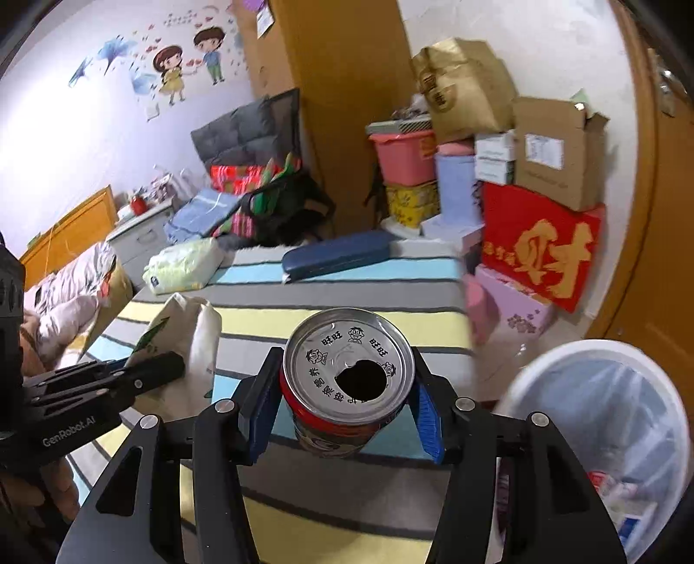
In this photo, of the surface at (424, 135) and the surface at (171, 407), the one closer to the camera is the surface at (171, 407).
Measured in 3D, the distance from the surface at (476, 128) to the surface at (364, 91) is 49 centimeters.
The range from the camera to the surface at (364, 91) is 82 centimeters.
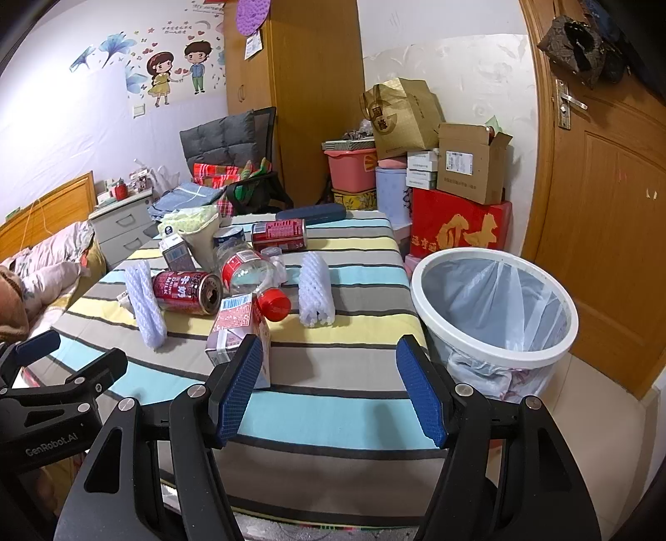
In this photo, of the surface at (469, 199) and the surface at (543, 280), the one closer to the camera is the surface at (543, 280).
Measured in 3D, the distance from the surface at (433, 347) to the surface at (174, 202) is 107 centimeters.
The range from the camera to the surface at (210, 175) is 96 centimeters.
